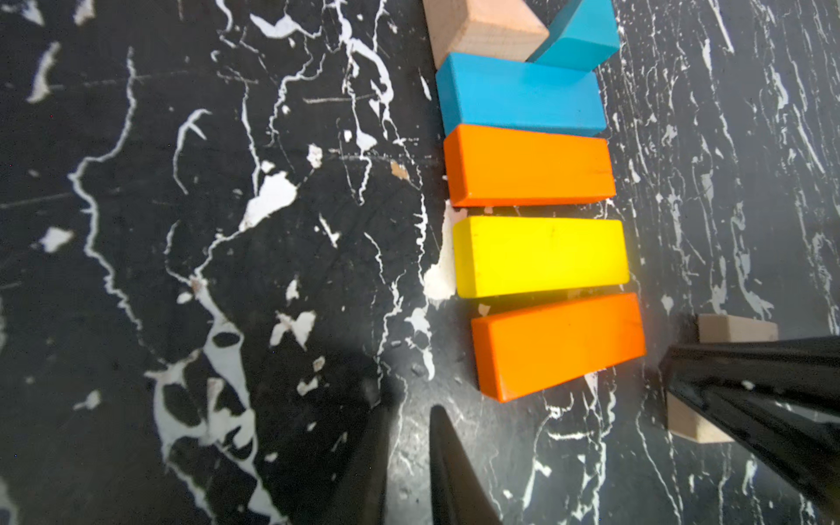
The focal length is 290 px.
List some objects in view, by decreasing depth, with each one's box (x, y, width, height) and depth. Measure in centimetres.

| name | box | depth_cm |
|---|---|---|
| blue block | [529, 0, 91, 71] | 13.0 |
| blue block | [436, 52, 170, 84] | 12.2 |
| orange block | [444, 124, 172, 83] | 12.0 |
| orange block | [472, 293, 174, 109] | 11.3 |
| yellow block | [453, 216, 177, 82] | 11.3 |

